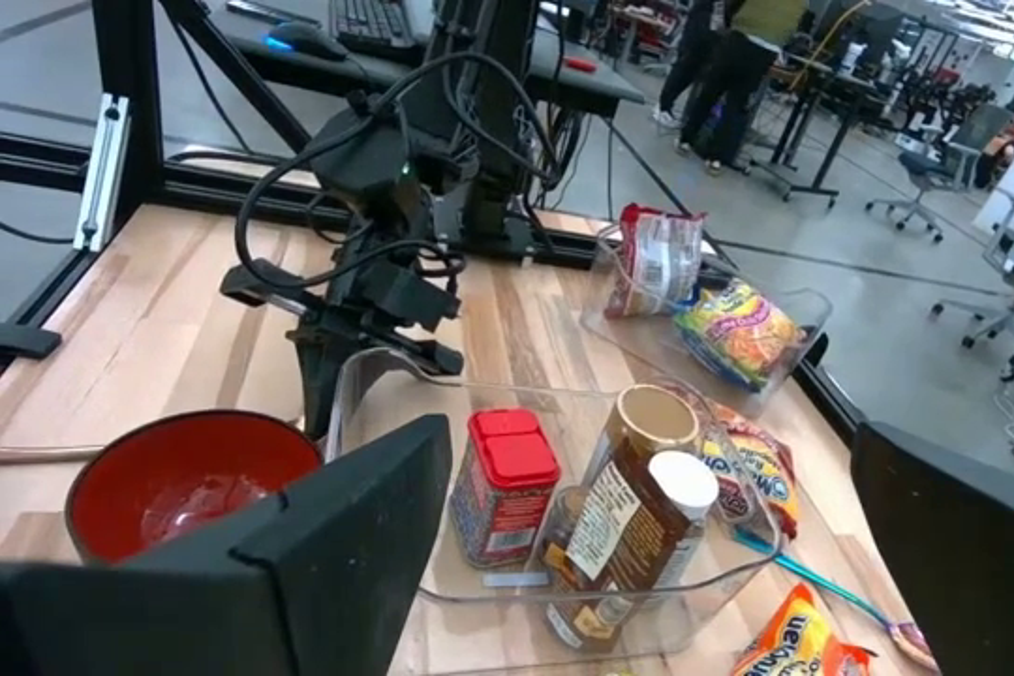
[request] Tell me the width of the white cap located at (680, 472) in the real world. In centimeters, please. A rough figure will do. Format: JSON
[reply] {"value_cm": 4}
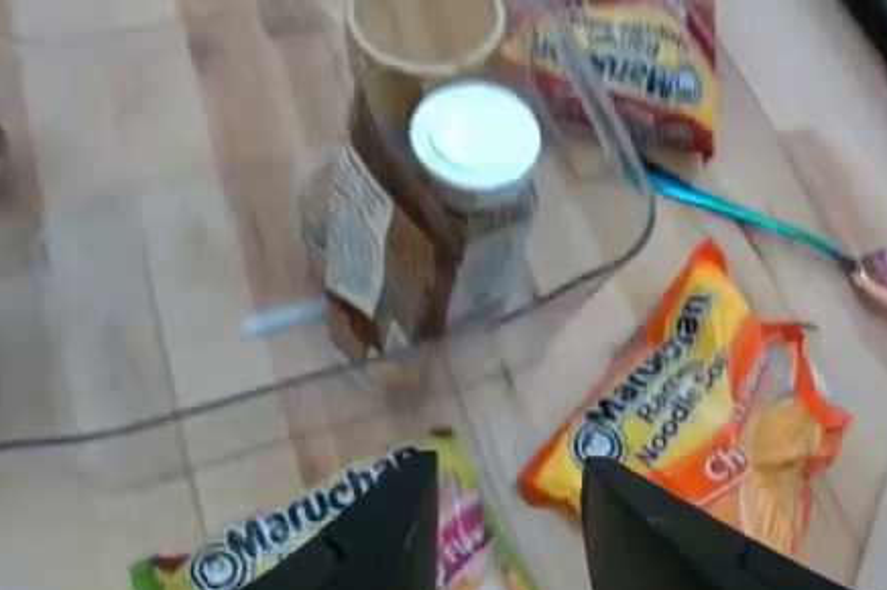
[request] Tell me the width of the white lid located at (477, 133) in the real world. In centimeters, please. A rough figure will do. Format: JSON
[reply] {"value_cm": 4}
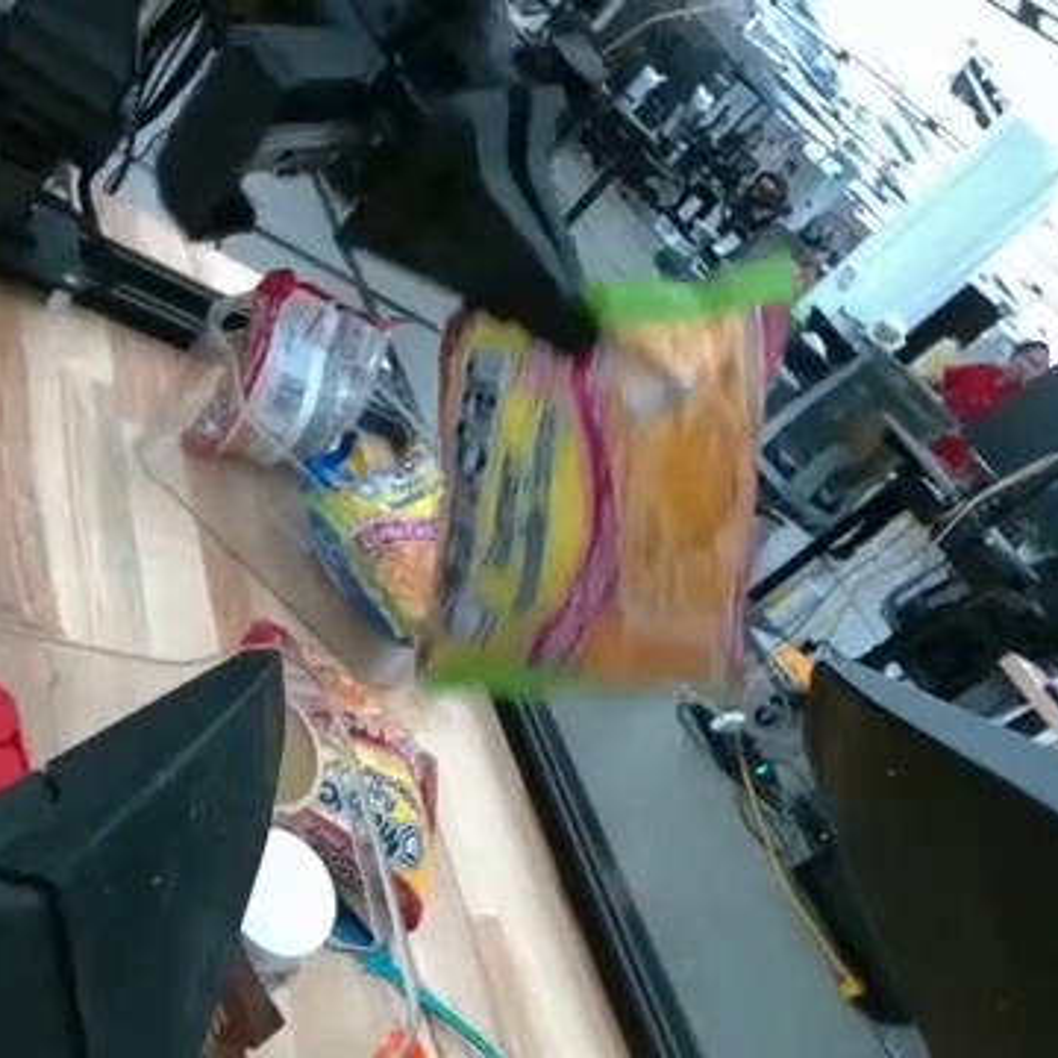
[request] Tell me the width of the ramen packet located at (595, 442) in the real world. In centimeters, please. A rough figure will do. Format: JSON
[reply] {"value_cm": 9}
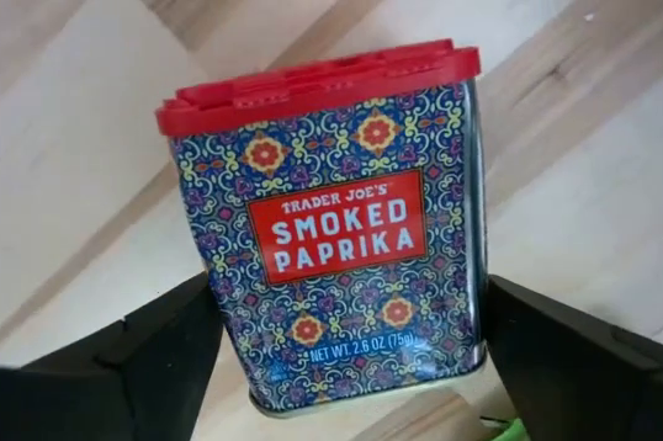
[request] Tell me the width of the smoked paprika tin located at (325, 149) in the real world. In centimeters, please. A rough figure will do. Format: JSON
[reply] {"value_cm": 6}
